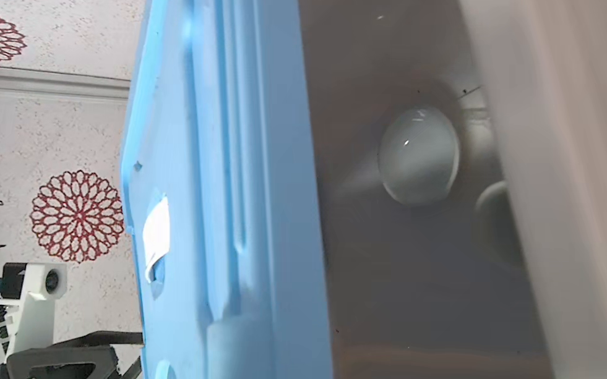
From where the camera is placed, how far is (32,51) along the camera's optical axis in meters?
0.675

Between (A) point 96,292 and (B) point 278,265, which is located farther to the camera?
(A) point 96,292

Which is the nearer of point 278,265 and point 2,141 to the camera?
point 278,265

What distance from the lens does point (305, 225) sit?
7.5 cm

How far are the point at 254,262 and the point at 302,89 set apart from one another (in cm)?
3.2

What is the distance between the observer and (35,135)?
0.751 m

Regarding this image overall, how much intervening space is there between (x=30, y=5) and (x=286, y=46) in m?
0.648

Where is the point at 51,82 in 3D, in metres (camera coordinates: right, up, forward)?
(-0.480, 0.190, 0.757)

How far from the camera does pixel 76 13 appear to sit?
23.48 inches

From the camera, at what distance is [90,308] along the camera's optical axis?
0.762 m

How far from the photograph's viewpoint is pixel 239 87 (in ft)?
0.262

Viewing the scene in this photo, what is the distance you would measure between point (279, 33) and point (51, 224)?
32.25 inches

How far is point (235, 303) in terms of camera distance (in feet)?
0.251

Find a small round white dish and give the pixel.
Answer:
[419,154]

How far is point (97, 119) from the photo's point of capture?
0.821 m

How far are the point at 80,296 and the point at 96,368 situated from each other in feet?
1.635

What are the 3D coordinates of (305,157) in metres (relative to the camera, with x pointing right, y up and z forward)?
(0.000, 0.005, 0.077)
